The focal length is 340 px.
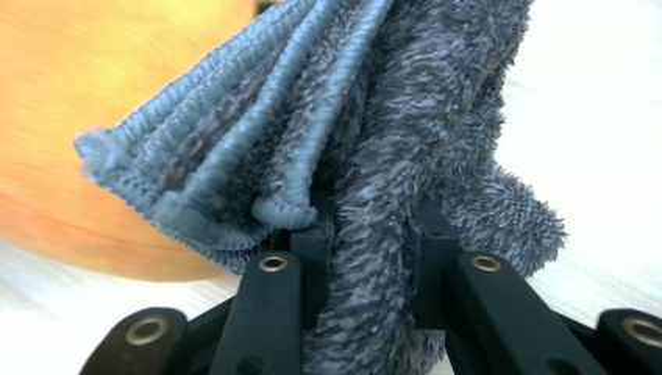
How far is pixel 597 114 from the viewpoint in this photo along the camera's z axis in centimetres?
16.9

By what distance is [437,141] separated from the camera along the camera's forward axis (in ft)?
0.29

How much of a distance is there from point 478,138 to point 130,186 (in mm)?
111

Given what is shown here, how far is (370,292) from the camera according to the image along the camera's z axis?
73 millimetres

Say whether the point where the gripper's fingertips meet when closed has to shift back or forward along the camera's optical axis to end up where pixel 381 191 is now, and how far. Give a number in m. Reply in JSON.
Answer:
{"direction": "back", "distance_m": 0.031}

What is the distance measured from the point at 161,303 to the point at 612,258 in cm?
19.3

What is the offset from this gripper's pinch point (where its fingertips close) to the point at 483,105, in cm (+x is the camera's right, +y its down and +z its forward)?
(4.8, -3.7, 1.3)

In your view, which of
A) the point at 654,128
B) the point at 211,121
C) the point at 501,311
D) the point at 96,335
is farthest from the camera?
the point at 654,128

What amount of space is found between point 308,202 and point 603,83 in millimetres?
185

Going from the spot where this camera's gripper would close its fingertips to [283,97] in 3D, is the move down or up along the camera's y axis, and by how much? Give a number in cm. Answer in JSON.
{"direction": "up", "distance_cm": 2.8}

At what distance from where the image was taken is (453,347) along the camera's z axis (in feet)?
0.23

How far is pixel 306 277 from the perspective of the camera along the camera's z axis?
0.243ft

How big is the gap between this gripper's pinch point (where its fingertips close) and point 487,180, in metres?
0.05

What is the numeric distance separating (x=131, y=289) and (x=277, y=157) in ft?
0.36

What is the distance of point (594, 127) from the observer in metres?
0.17

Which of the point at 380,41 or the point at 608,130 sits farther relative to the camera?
the point at 608,130

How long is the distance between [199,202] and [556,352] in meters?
0.07

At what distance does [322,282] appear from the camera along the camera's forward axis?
0.242 feet

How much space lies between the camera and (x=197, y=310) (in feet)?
0.45

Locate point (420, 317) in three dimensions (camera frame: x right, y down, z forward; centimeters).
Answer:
(2.1, 3.0, 7.7)

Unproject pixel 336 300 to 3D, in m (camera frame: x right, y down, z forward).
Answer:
(0.001, 0.025, 0.074)

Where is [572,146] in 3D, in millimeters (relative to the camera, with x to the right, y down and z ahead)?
(117, -20, 163)

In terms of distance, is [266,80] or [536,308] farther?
[266,80]

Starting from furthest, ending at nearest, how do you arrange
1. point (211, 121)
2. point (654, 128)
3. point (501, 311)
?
point (654, 128), point (211, 121), point (501, 311)

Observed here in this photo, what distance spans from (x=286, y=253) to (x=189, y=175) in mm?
29

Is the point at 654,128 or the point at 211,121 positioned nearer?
the point at 211,121

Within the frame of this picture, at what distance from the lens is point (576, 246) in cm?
14.6
